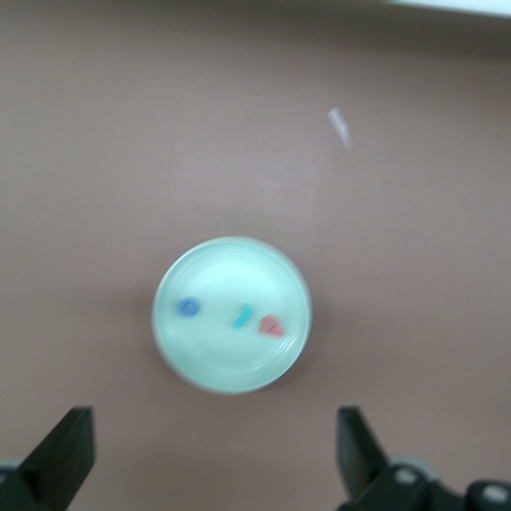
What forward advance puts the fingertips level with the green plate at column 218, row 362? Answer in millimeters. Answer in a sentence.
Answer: The fingertips would draw even with the green plate at column 218, row 362 after a forward move of 371 millimeters.
